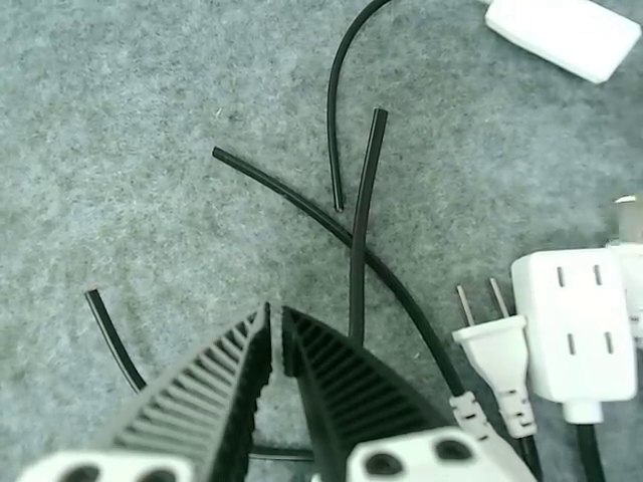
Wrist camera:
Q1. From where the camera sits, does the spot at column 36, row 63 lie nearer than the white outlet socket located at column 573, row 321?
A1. No

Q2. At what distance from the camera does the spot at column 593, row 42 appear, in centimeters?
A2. Around 15.2 centimeters

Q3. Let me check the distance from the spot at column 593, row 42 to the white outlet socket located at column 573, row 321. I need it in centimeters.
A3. Around 9.2 centimeters

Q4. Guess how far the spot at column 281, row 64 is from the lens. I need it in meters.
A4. Around 0.172 meters

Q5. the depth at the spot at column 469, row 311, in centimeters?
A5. Around 15.4 centimeters

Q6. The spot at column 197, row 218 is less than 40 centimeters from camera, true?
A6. Yes

